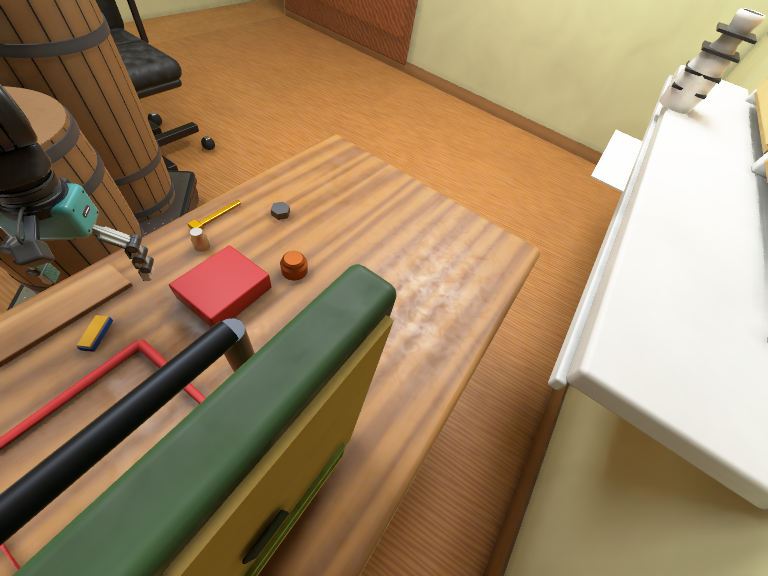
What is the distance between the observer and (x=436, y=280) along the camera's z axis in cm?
73.3

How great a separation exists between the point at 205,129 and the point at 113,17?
2.057ft

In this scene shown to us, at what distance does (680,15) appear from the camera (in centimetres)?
195.9

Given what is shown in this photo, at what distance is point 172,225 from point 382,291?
69.1 centimetres

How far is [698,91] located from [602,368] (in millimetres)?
1232

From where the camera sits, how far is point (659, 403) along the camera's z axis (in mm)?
482

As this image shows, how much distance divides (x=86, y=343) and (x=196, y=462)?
1.817ft

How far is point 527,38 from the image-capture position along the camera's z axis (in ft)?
7.994

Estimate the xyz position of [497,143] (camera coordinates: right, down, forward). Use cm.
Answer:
(89.8, -114.3, 261.5)

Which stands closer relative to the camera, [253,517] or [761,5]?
[253,517]

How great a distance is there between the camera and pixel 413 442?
0.530 metres

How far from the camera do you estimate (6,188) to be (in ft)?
1.137

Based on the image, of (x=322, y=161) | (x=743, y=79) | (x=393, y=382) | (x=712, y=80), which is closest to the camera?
(x=393, y=382)

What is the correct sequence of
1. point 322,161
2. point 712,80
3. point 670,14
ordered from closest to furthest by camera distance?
point 322,161 < point 712,80 < point 670,14

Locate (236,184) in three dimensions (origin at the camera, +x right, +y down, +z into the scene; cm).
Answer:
(-83.7, -58.7, 187.6)

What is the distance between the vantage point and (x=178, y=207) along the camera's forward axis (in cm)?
149.9

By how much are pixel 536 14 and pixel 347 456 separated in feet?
10.033

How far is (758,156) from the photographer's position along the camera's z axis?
1063 millimetres

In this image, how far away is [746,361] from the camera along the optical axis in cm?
55.5

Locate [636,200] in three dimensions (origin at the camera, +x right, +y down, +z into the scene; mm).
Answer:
(613, -213, 803)

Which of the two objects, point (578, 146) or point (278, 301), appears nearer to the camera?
point (278, 301)

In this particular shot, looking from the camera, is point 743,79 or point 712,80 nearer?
point 712,80

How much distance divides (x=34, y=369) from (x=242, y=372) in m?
0.586
